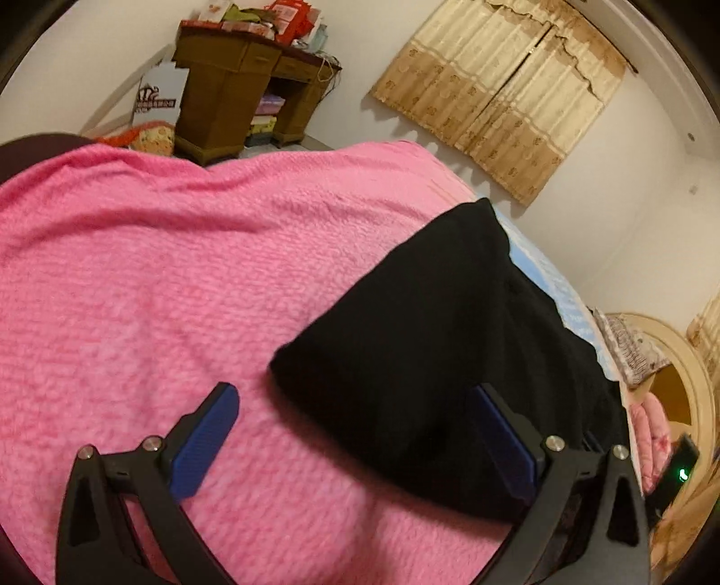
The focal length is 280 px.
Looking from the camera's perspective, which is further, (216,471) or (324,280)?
(324,280)

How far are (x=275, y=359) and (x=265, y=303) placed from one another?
0.032 m

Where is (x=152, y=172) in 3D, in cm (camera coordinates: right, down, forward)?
(-14.6, -9.9, 14.6)

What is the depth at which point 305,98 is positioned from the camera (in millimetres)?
1418

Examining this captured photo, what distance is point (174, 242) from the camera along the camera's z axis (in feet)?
0.412

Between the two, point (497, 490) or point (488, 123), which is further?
point (488, 123)

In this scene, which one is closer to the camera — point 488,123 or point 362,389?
point 362,389

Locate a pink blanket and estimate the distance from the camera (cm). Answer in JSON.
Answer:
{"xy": [158, 279], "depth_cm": 10.9}

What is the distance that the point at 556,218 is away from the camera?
156.3 centimetres

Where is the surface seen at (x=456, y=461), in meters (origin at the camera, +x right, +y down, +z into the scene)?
(0.047, 0.069, 0.104)

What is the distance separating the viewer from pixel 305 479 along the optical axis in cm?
9.7

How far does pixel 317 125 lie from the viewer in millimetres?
1771

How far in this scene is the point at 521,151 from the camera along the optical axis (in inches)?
54.96

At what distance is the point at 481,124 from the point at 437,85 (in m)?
0.397

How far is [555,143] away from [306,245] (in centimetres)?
209.5

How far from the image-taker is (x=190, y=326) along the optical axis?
4.29 inches

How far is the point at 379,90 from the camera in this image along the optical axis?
4.808 feet

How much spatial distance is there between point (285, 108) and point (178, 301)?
189.0cm
